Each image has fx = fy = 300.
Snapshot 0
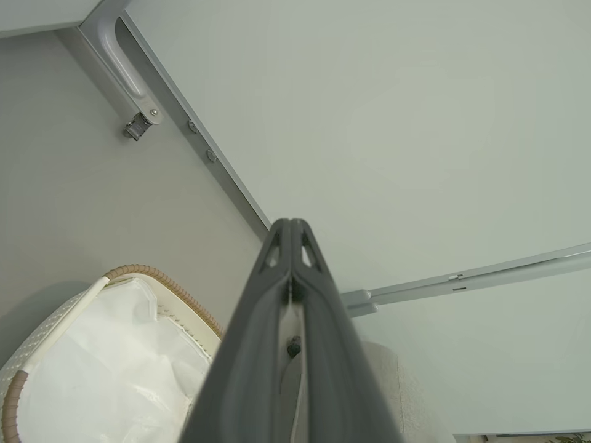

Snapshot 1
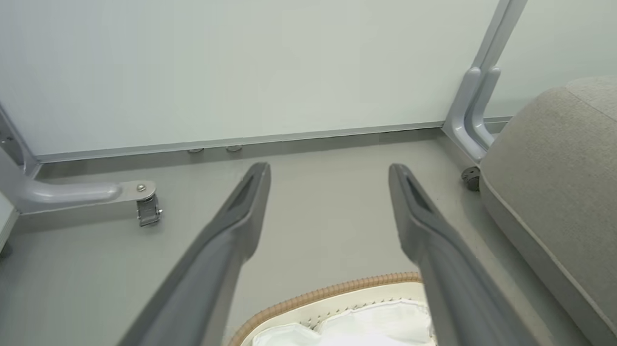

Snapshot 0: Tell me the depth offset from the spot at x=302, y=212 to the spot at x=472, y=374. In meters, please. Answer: 0.304 metres
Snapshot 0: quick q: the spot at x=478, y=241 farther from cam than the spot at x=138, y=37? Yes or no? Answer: Yes
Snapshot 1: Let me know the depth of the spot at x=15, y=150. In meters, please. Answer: 0.530 metres
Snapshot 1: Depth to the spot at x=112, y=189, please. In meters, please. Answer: 0.525 metres
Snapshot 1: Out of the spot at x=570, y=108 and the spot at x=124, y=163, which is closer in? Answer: The spot at x=570, y=108
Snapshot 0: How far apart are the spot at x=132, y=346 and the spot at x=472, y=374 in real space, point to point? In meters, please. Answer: 1.151 metres
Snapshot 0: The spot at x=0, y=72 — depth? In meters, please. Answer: 0.418 metres
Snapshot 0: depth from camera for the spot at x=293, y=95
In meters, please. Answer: 0.619 metres
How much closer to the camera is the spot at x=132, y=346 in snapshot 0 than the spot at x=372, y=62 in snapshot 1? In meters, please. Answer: 0.164 metres
